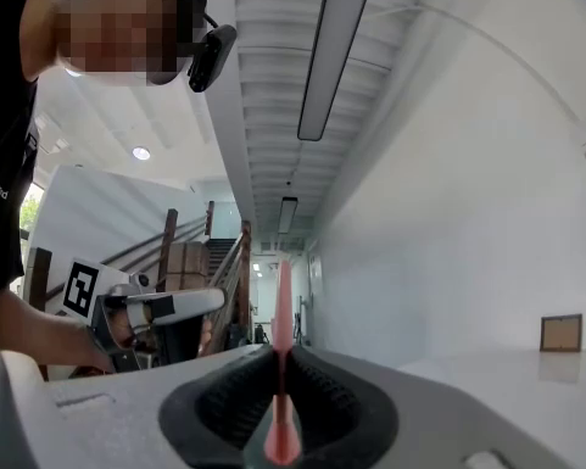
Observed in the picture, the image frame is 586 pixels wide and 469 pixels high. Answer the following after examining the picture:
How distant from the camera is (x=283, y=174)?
99.86 inches

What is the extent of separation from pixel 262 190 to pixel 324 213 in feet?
3.685

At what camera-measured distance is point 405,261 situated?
1145 mm

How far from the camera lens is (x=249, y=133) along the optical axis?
5.967 feet

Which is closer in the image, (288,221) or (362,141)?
(362,141)

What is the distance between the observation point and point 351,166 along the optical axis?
6.763ft

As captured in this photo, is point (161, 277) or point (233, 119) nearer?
point (233, 119)

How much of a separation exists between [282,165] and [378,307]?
1974 millimetres

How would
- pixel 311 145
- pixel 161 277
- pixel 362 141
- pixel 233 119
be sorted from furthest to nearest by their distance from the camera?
pixel 161 277 > pixel 311 145 > pixel 362 141 > pixel 233 119

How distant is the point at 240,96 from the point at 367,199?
1.433 metres

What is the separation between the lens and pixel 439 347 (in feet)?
2.423

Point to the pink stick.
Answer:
(280, 308)

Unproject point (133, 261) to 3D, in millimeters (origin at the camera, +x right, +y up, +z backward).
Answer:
(-2237, -327, -2047)

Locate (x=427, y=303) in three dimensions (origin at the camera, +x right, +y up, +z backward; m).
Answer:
(0.789, -0.385, -0.900)

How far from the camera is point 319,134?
57.57 inches

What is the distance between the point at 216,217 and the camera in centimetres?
583.1

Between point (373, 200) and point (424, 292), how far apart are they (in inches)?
36.35

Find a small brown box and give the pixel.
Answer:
(562,331)

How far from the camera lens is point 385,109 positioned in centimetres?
129.9
